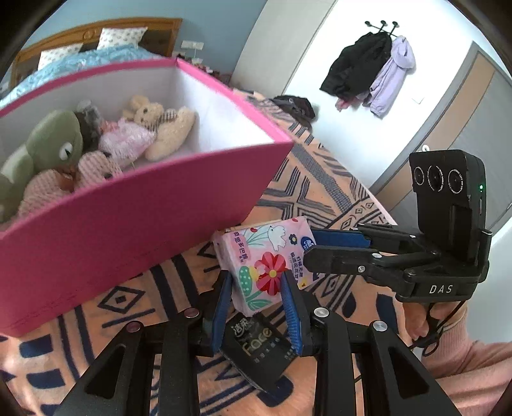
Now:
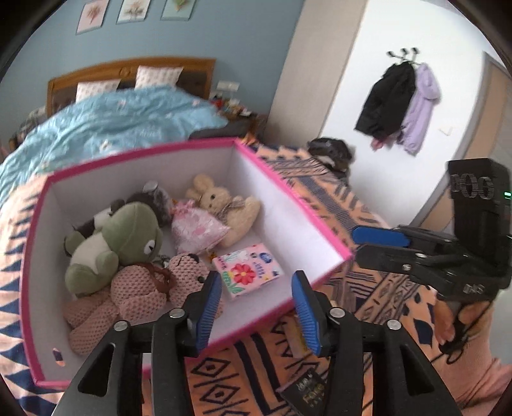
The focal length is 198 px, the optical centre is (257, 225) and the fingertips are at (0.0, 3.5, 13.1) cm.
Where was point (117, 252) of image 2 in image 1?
[33, 155]
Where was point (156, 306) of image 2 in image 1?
[52, 200]
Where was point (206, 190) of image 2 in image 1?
[140, 107]
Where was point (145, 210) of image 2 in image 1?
[68, 114]
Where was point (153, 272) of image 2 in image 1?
[62, 173]
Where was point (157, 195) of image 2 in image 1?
[89, 112]
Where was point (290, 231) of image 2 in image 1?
[223, 132]
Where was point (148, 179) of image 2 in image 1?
[83, 99]
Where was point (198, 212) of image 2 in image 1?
[127, 125]
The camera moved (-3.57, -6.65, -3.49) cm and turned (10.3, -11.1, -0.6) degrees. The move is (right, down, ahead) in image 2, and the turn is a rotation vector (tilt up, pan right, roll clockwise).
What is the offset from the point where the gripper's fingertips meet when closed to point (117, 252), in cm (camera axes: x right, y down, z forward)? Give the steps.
In image 1: (33, 155)
Lens distortion: too large to triangulate
Depth: about 15.0 cm
Right of the camera: about -13.1 cm
Down from the camera: about 2.4 cm
Offset = (right, down, depth) - fingertips = (-13.1, 2.4, 15.0) - (0.0, 3.5, 13.1) = (-13.1, -1.1, 1.9) cm
Between the fingers? no
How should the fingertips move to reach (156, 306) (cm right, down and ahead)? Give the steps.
In image 1: (52, 200)
Lens distortion: too large to triangulate
Depth: about 14.3 cm
Right of the camera: about -8.7 cm
Down from the camera: about 6.9 cm
Offset = (right, down, depth) - fingertips = (-8.7, 6.9, 14.3) - (0.0, 3.5, 13.1) = (-8.7, 3.4, 1.2) cm
Between the fingers? no
